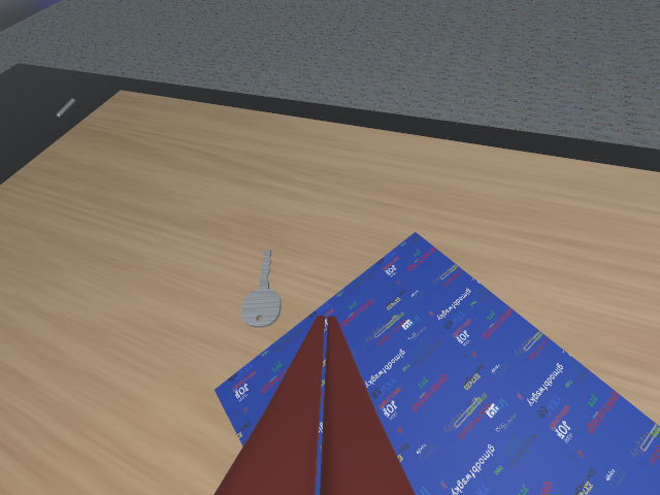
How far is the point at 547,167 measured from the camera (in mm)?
226

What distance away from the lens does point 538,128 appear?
1.488 metres

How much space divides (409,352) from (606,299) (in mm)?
123

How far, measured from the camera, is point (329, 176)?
24.4 centimetres

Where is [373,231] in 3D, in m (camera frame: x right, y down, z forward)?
(0.031, -0.011, 0.210)

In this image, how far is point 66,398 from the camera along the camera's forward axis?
0.553 ft

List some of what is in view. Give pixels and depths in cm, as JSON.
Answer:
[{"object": "book", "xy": [465, 388], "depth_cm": 13.7}, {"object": "key", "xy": [262, 300], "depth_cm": 18.6}]

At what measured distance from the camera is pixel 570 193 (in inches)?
8.32

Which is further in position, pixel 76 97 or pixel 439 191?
pixel 76 97

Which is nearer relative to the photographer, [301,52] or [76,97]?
[76,97]

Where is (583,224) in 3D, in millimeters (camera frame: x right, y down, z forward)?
(169, -16, 197)

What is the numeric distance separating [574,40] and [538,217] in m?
2.574

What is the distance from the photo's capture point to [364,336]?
6.09 inches

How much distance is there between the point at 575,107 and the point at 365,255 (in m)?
1.990

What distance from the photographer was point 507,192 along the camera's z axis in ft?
0.713

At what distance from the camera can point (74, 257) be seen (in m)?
0.224

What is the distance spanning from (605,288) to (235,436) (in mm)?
223

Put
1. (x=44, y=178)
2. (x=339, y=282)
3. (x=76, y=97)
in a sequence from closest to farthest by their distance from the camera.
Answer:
(x=339, y=282), (x=44, y=178), (x=76, y=97)
